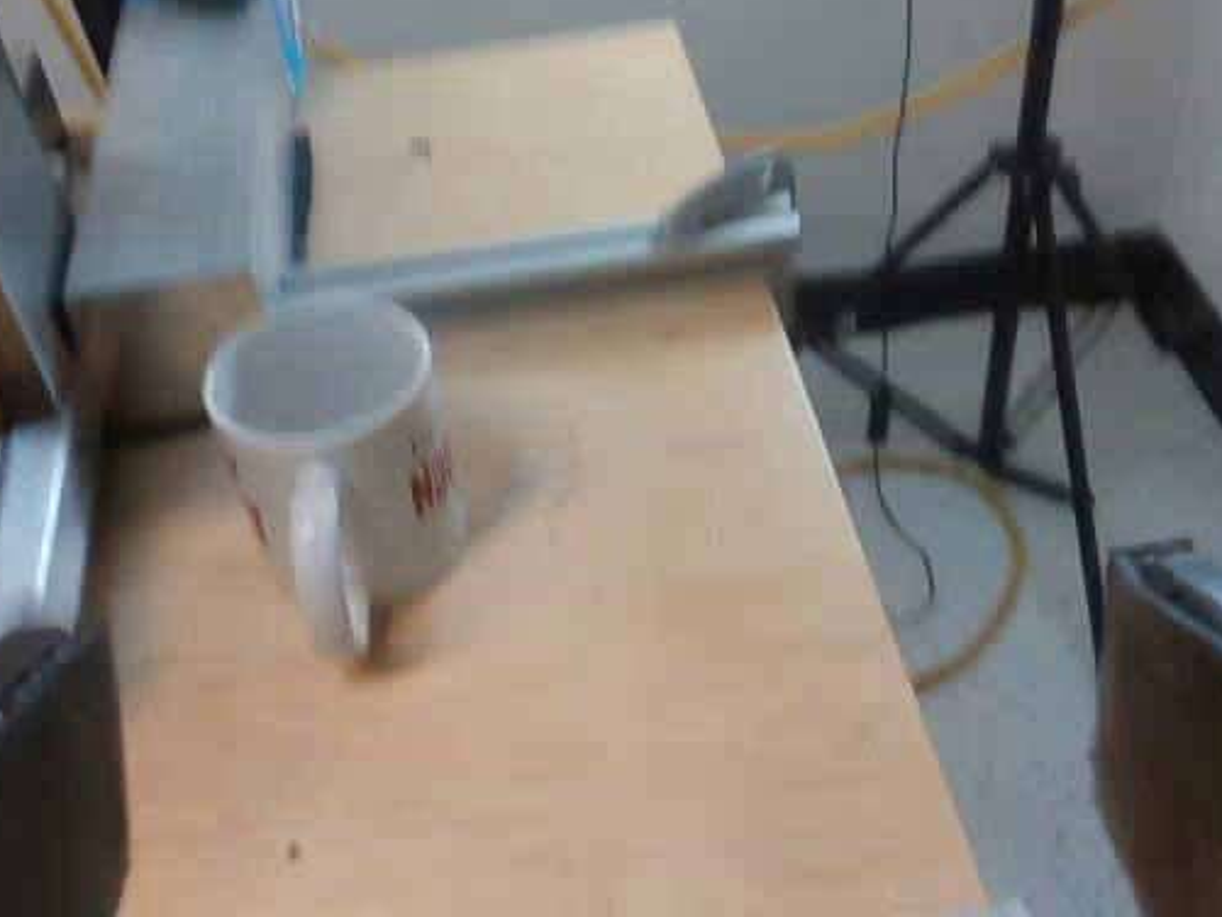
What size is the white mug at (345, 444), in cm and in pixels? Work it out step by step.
Real size ~ 11.6 cm
Edge pixels: (289, 305), (407, 594)
Size in pixels = sqrt((407 - 289)**2 + (594 - 305)**2) = 312 px
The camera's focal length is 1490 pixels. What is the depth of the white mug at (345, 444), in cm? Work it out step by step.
Depth = focal length * real size / size in pixels = 1490 * 11.6 / 312 = 55.4 cm
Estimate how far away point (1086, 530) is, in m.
1.32
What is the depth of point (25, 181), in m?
0.60
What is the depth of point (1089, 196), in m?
1.65
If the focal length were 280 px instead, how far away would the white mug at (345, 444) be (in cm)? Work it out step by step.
Depth = focal length * real size / size in pixels = 280 * 11.6 / 312 = 10.4 cm
